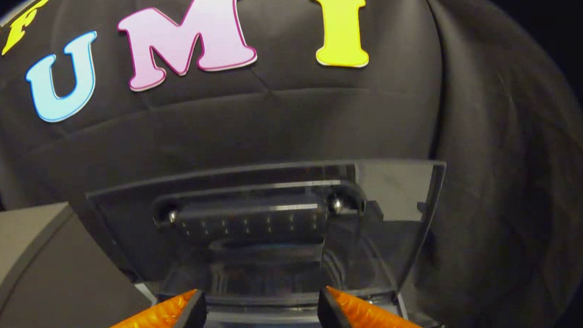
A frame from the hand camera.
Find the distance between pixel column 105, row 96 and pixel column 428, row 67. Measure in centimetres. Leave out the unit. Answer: 106
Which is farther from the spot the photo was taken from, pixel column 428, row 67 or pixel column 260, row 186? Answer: pixel column 428, row 67
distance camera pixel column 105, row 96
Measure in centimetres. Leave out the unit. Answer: 52
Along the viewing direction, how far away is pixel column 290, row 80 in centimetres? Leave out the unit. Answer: 63
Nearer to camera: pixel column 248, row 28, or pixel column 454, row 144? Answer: pixel column 248, row 28
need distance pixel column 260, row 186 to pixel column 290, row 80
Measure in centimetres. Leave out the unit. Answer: 53
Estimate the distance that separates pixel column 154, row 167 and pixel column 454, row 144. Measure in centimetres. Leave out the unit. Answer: 104
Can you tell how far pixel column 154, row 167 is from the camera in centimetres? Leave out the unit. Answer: 65
